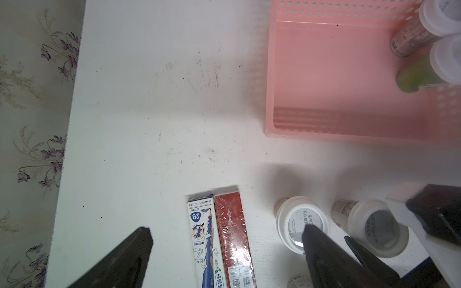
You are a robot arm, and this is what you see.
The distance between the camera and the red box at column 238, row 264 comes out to 271 millimeters.
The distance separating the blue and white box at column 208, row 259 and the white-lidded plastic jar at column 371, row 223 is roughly 240 millimeters.
